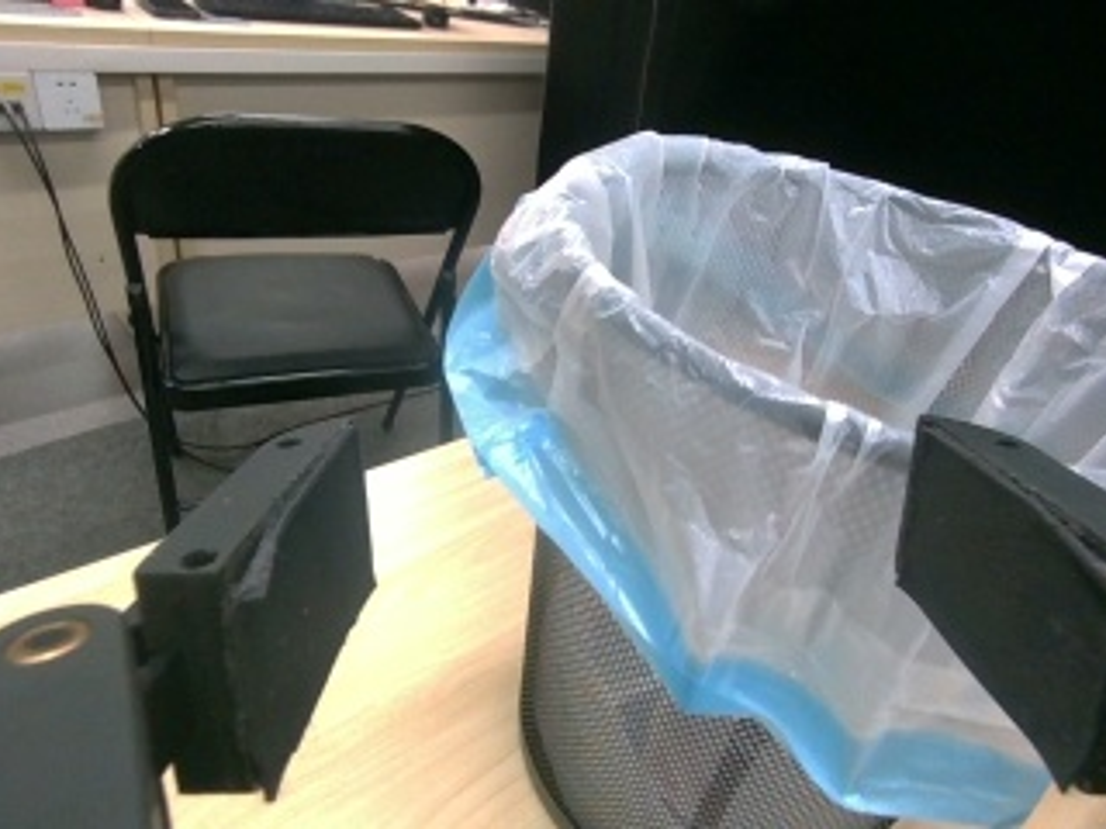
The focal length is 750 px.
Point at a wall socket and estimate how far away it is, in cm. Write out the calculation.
Location: (57, 94)
Opposite edges: (32, 74), (32, 129)
Size in the image = 129 - 74 = 55 px
Actual size ≈ 7.8 cm
Depth = focal length · actual size / size in the image = 750 · 7.8 / 55 = 106.4 cm
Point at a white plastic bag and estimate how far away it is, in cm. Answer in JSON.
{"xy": [734, 305], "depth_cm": 36.9}
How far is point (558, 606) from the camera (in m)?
0.310
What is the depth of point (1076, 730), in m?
0.070
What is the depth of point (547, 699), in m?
0.345
